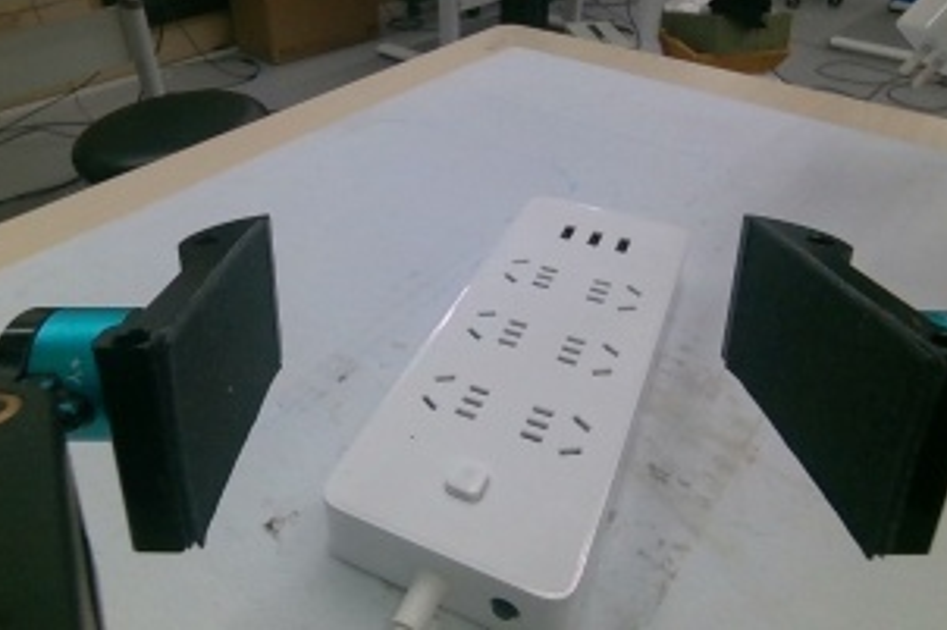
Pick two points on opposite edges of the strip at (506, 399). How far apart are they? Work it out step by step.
Actual size ≈ 8.8 cm
Edge pixels: (408, 365), (632, 444)
Size in pixels = √((632 - 408)² + (444 - 365)²) = 238 px
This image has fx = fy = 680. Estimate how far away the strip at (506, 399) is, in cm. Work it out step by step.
Depth = focal length · actual size / size in pixels = 680 · 8.8 / 238 = 25.1 cm
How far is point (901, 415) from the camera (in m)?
0.072
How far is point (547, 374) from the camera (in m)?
0.264
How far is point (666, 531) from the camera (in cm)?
24.1
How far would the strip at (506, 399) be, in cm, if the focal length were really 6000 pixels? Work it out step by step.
Depth = focal length · actual size / size in pixels = 6000 · 8.8 / 238 = 221.8 cm
